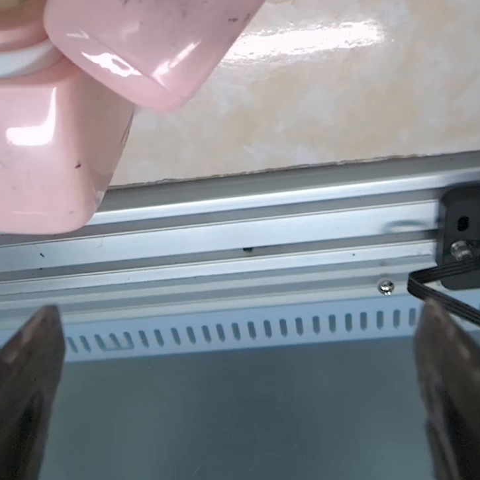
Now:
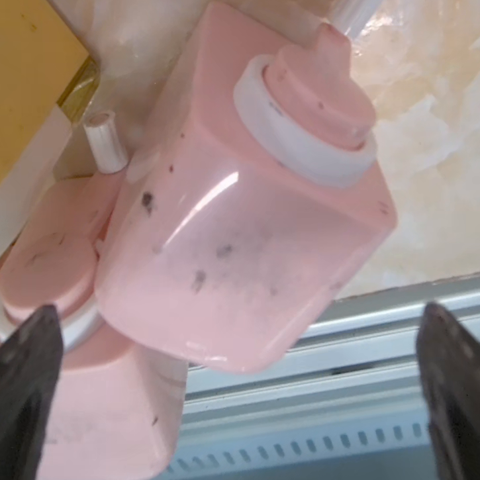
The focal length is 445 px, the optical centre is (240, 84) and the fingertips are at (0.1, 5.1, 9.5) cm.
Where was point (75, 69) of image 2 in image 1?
out of view
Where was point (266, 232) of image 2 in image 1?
out of view
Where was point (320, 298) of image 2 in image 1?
[219, 30]
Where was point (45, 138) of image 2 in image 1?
out of view
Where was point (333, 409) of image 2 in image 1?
[242, 291]
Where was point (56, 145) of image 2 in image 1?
out of view
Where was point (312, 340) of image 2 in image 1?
[228, 214]
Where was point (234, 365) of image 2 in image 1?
[145, 79]
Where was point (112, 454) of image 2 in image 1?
[37, 191]
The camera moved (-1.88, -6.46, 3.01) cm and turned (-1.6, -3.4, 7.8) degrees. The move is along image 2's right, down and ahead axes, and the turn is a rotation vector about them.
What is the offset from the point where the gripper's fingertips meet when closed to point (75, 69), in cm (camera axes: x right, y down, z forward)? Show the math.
Same point in image 1: out of view, so can't triangulate
Depth by eye ≈ 14.1 cm
Right of the camera = (x - centre x) × depth / focal length = (75 - 240) × 14.1 / 445 = -5.2 cm
Down from the camera = (y - centre y) × depth / focal length = (69 - 84) × 14.1 / 445 = -0.5 cm
Offset = (right, down, depth) - fingertips = (-5.2, -0.5, 14.1) - (0.1, 5.1, 9.5) = (-5.3, -5.6, 4.6) cm
Would closing now pinch that exact spot? no
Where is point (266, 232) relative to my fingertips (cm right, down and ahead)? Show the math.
Same point in image 1: out of view, so can't triangulate
Depth by eye ≈ 9.3 cm
Right of the camera ≈ 0.6 cm
Down from the camera ≈ 2.9 cm
Offset = (right, down, depth) - fingertips = (0.6, 2.9, 9.3) - (0.1, 5.1, 9.5) = (0.5, -2.2, -0.2) cm
Would closing now pinch that exact spot? no
